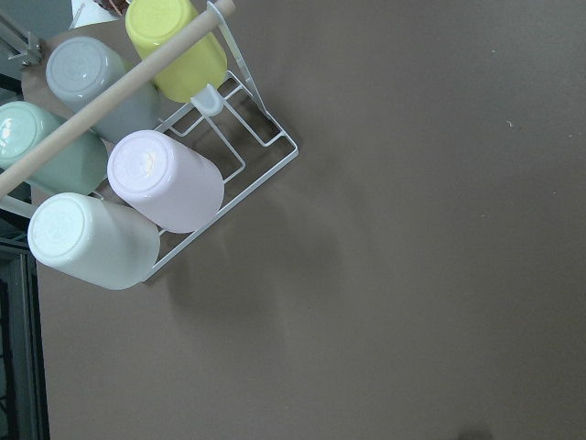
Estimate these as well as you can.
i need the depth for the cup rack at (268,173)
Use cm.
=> Approximately 46cm.
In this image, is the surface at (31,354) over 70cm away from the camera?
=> Yes.
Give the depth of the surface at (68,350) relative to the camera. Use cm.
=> 46cm, roughly.
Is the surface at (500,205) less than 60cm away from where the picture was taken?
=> Yes.
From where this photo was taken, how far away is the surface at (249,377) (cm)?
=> It's 43cm away.
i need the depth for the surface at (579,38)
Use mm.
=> 458mm, roughly.
